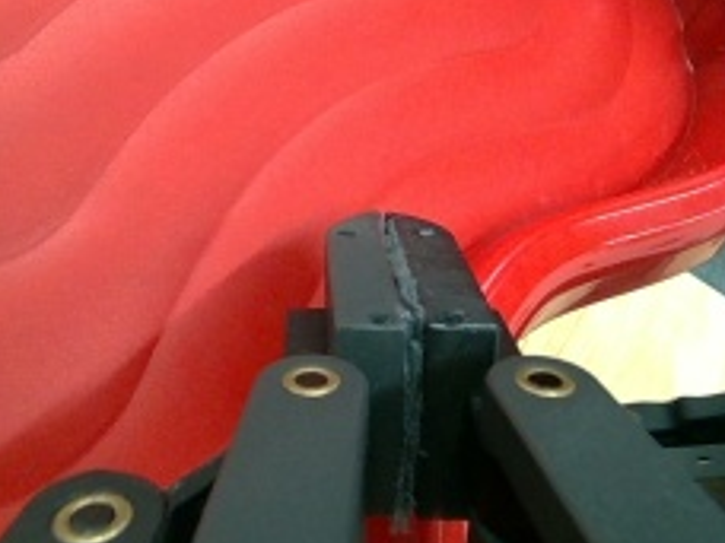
| distance camera to pixel (268, 388) | 70 mm |
| pixel (408, 319) to pixel (268, 388) straight line | 20 mm |
| pixel (408, 319) depth | 81 mm |
| depth diff pixel (456, 138) - pixel (271, 439) | 79 mm |
| pixel (411, 293) depth from viewpoint | 86 mm |
